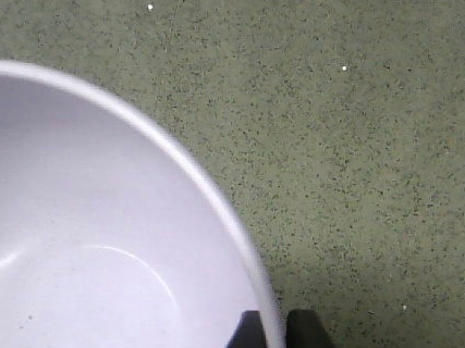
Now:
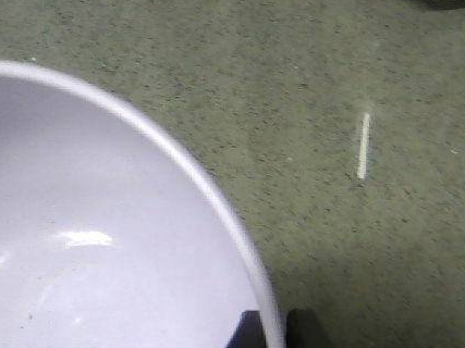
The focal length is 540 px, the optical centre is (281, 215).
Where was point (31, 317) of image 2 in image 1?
moved
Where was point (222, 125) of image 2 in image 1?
out of view
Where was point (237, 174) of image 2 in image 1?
out of view
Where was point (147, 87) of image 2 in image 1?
[386, 178]
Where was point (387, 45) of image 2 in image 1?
out of view
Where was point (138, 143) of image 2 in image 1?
moved
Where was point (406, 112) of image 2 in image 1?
out of view
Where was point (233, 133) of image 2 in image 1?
out of view
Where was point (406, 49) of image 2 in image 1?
out of view
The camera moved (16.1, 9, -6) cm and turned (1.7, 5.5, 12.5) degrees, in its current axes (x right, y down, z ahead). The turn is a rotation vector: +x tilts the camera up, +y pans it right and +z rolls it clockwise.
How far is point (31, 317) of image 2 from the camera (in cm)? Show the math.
In image 1: it moved, so can't triangulate
Estimated depth: about 16.3 cm
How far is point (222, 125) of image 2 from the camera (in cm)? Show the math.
In image 1: out of view, so can't triangulate
Estimated depth: about 47.7 cm
